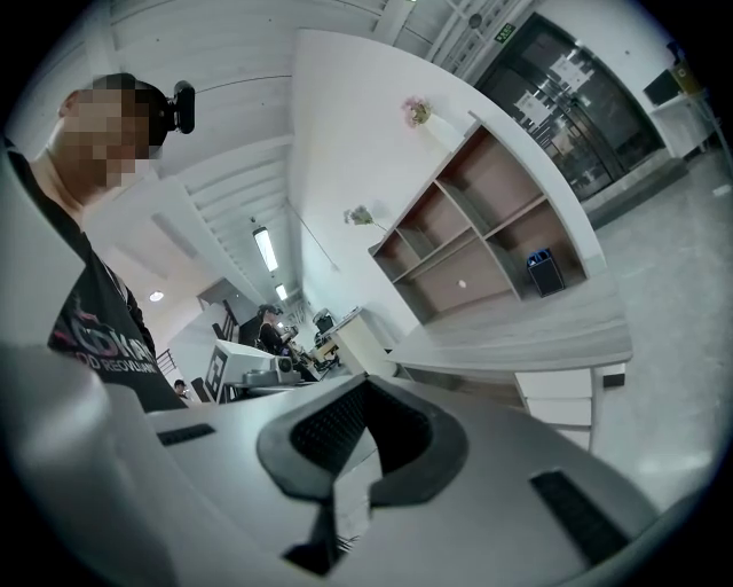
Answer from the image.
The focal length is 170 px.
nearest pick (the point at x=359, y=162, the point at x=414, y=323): The point at x=359, y=162.
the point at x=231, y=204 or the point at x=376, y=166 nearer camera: The point at x=376, y=166.
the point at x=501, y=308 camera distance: 18 inches.
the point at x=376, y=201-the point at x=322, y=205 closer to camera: The point at x=376, y=201.
